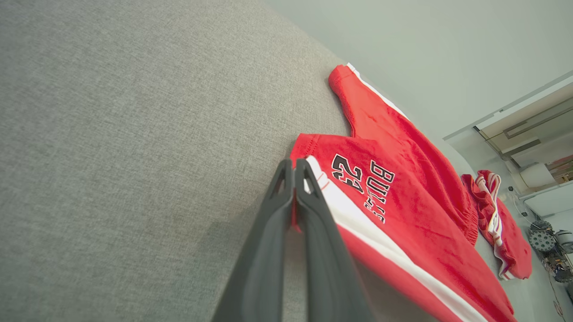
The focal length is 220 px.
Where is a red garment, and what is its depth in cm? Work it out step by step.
Position in the image: (496, 222)
Edges: (478, 176), (522, 279)
Span in pixels = sqrt((522 - 478)^2 + (279 - 176)^2) = 112 px
Actual span ≈ 19.3 cm
Depth = focal length * actual span / span in pixels = 220 * 19.3 / 112 = 37.9 cm
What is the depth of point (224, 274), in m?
0.138
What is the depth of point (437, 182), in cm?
28.4
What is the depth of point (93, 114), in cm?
12.9
